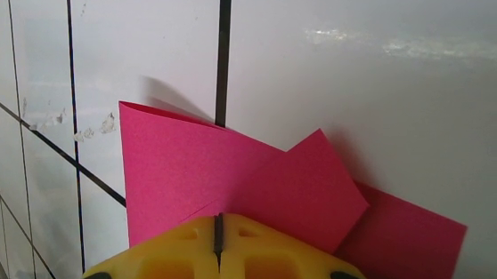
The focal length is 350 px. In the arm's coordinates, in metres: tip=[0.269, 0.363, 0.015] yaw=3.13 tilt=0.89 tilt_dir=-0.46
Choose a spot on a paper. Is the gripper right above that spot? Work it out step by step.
Paper: pixel (221, 173)
Going straight down, the gripper lands at: (231, 229)
Gap right in the picture ≈ -0.001 m
Gap up in the picture ≈ 0.016 m
Picture right, in the arm's axes = (cos(yaw), sin(yaw)) = (cos(3.13), sin(3.13)) = (-1.000, 0.012)
Picture up, in the arm's axes = (-sin(yaw), cos(yaw)) = (-0.012, -1.000)
Move = gap right · picture right + gap up · picture up = -0.001 · (-1.000, 0.012) + 0.016 · (-0.012, -1.000) = (0.001, -0.016) m
New position = tip + move = (0.269, 0.363) + (0.001, -0.016) = (0.270, 0.347) m
Length of the move = √(0.001² + (-0.016)²) = 0.016 m
Lined up (within 0.02 m)? 0.016 < 0.02, so yes
